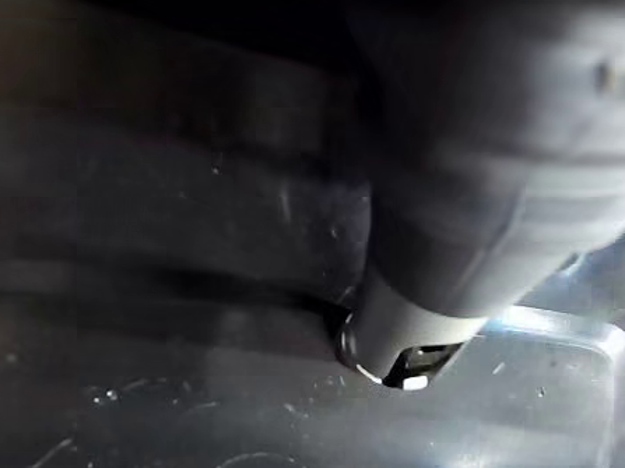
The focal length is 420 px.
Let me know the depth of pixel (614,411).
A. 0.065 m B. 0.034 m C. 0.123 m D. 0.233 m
C
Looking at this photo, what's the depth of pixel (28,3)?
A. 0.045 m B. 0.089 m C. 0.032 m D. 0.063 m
B
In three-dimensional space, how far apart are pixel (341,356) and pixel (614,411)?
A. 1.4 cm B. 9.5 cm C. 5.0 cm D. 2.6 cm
B
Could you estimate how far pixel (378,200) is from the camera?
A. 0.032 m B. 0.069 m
B
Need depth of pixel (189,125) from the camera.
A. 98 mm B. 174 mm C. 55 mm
A
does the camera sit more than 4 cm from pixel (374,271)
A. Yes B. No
A
